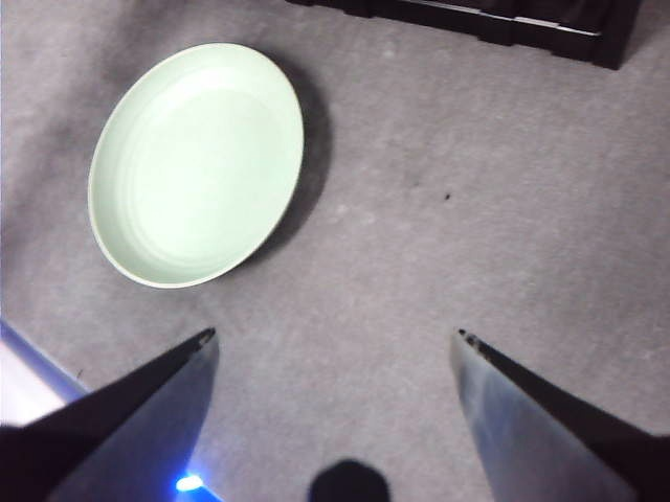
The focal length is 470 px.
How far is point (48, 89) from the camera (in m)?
0.49
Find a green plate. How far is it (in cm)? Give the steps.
Location: (194, 161)
Edge pixels: (135, 280), (257, 51)
Size in the image = √((257 − 135)² + (280 − 51)²) = 259 px
True size ≈ 19.8 cm
Distance = focal length × true size / size in the image = 470 × 19.8 / 259 = 35.9 cm
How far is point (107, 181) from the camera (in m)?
0.41
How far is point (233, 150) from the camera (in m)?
0.38
